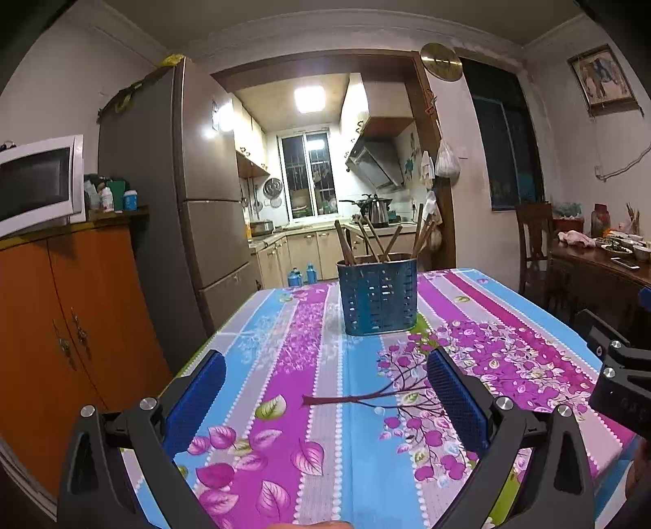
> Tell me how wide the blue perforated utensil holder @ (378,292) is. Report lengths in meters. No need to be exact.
approximately 0.14 m
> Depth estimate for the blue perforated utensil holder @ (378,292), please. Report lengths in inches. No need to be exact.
approximately 18 in
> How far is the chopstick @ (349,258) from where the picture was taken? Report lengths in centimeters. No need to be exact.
approximately 44 cm
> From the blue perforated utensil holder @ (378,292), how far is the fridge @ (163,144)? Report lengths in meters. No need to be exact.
approximately 0.99 m
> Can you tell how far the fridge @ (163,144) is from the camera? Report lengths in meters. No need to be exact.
approximately 0.76 m
